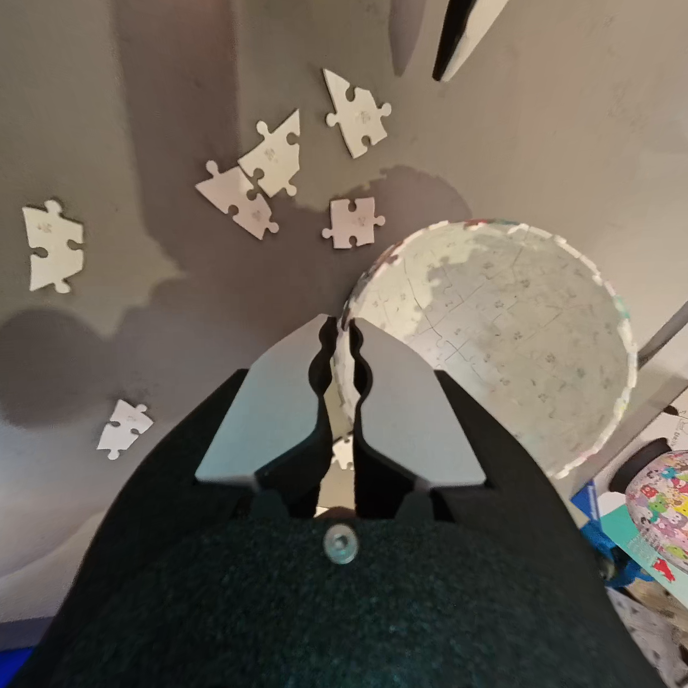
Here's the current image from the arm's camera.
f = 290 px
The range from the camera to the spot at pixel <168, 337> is 0.180 m.
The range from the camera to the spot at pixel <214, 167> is 0.151 m.
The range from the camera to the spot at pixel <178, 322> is 0.178 m.
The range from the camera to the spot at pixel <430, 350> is 0.201 m.
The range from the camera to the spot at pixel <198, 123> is 0.146 m.
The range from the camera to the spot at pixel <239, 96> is 0.146 m.
